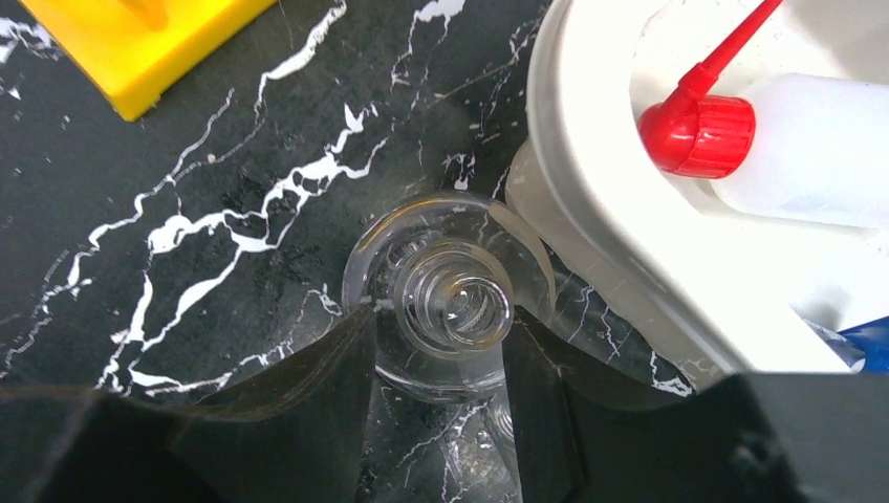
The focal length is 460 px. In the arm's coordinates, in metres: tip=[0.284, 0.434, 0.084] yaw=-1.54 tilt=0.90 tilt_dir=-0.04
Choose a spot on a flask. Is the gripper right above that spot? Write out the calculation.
Flask: pixel (451, 304)
Spot straight below the gripper: (419, 306)
Error right in the image ≈ 0.011 m
Error up in the image ≈ 0.001 m
Image right, in the arm's axes = (cos(yaw), sin(yaw)) = (cos(-1.54), sin(-1.54)) = (0.031, -1.000)
Image up, in the arm's axes = (-sin(yaw), cos(yaw)) = (1.000, 0.031)
Move = error right × image right + error up × image up = 0.011 × (0.031, -1.000) + 0.001 × (1.000, 0.031) = (0.001, -0.011) m
Goal = tip + move = (0.284, 0.434) + (0.001, -0.011) = (0.285, 0.423) m
Distance to move = √(0.001² + (-0.011)²) = 0.011 m
Lined up (within 0.02 m)? 0.011 < 0.02, so yes
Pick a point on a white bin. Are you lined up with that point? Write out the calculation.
White bin: pixel (587, 199)
Spot straight below the gripper: (419, 306)
Error right in the image ≈ 0.022 m
Error up in the image ≈ 0.024 m
Image right, in the arm's axes = (cos(yaw), sin(yaw)) = (cos(-1.54), sin(-1.54)) = (0.031, -1.000)
Image up, in the arm's axes = (-sin(yaw), cos(yaw)) = (1.000, 0.031)
Move = error right × image right + error up × image up = 0.022 × (0.031, -1.000) + 0.024 × (1.000, 0.031) = (0.025, -0.021) m
Goal = tip + move = (0.284, 0.434) + (0.025, -0.021) = (0.309, 0.413) m
Distance to move = √(0.025² + (-0.021)²) = 0.033 m
Lined up (within 0.02 m)? 0.033 ≥ 0.02, so no
